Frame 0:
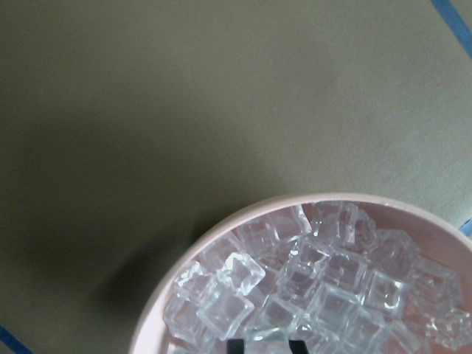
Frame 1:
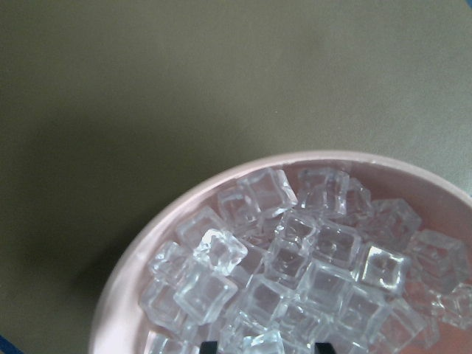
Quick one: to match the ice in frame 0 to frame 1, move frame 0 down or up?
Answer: up
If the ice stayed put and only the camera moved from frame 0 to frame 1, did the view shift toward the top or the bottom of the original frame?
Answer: the bottom
